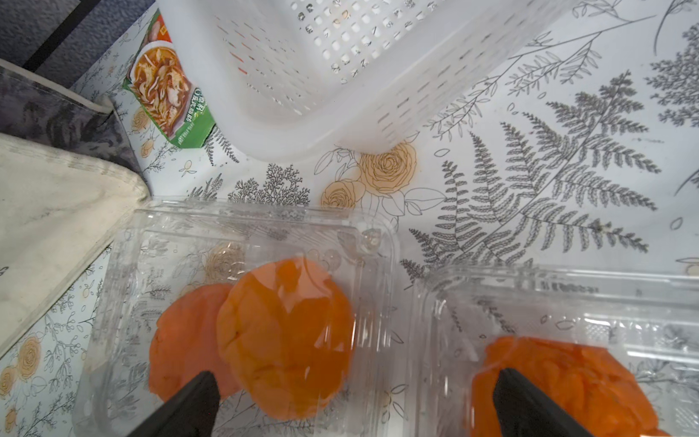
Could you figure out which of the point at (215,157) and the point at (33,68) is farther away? the point at (33,68)
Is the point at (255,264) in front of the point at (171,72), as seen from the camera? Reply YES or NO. YES
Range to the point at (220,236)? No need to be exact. 9 in
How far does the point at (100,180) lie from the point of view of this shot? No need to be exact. 10 in
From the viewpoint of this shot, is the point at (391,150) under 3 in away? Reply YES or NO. NO
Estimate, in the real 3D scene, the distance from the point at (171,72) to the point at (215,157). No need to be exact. 4 in
